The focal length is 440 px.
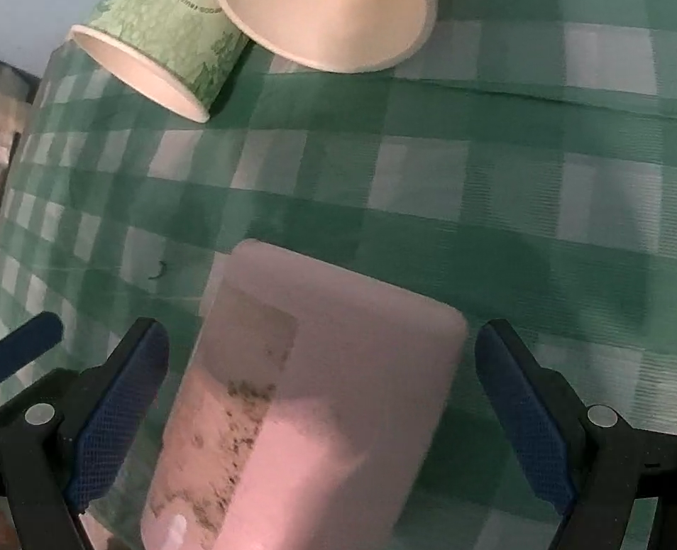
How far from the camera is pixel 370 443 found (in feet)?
0.291

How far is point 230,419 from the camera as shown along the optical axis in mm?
92

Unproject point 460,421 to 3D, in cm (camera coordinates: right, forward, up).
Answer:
(4.0, 13.6, -4.9)

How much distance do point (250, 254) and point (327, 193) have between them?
0.260 ft

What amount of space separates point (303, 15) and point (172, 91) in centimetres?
9.6

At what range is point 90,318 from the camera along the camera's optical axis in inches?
9.40

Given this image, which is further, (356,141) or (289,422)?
(356,141)

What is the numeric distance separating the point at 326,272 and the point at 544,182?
87 millimetres

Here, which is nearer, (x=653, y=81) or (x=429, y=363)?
(x=429, y=363)

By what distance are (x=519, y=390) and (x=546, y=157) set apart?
3.28 inches

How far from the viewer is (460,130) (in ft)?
0.491

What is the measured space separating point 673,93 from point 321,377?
0.485ft

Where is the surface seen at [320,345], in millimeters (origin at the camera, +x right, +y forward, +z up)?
(-4, 88, -14)

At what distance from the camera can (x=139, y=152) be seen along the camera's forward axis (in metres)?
0.240

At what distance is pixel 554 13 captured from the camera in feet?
0.443

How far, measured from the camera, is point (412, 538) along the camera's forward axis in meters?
0.136

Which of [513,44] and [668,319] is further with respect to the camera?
[513,44]

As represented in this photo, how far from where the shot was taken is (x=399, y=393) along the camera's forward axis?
90mm

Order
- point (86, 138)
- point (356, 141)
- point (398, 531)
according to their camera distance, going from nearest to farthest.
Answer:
point (398, 531) < point (356, 141) < point (86, 138)

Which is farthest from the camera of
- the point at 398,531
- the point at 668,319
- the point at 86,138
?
the point at 86,138

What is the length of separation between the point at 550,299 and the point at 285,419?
0.295 ft

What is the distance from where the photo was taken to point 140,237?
225mm

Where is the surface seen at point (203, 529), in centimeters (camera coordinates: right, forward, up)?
(-3.1, 9.0, -6.3)
